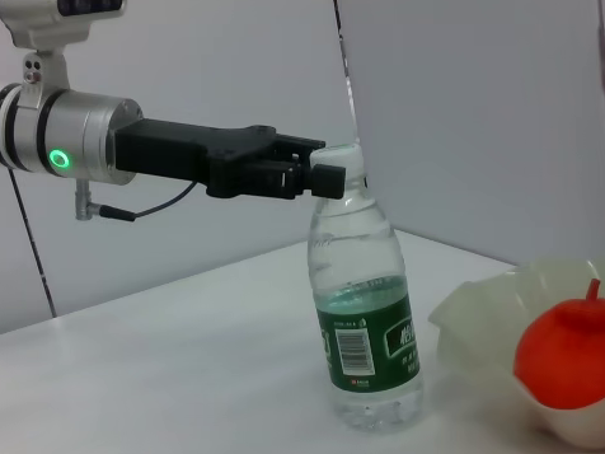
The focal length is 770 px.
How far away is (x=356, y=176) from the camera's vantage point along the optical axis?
0.46 metres

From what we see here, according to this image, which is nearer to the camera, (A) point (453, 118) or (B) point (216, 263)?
(A) point (453, 118)

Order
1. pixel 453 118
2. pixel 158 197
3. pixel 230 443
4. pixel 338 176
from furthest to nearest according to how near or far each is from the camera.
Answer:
pixel 158 197
pixel 453 118
pixel 230 443
pixel 338 176

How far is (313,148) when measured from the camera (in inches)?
19.02

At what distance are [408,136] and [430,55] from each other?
10.9 centimetres

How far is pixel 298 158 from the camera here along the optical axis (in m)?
0.48

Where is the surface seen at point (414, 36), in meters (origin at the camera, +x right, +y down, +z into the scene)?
(0.114, -0.193, 0.795)

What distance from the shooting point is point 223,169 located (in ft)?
1.49

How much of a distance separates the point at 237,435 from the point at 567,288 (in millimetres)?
261

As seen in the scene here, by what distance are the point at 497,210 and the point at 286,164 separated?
0.35 m

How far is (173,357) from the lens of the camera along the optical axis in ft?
2.23

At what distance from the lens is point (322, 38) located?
92.3 centimetres

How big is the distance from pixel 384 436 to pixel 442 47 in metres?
0.41

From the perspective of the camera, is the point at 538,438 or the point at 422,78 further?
the point at 422,78

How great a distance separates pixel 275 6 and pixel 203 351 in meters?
0.42

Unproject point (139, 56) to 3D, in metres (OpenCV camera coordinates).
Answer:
(-0.178, -0.185, 0.842)

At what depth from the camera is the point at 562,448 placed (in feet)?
1.47

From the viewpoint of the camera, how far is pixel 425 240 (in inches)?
34.39

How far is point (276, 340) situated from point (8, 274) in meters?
0.34

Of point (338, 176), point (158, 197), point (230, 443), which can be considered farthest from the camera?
point (158, 197)

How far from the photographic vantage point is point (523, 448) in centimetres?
45.3

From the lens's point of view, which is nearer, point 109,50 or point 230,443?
point 230,443

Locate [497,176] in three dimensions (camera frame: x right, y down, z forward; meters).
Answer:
(0.183, -0.048, 0.734)
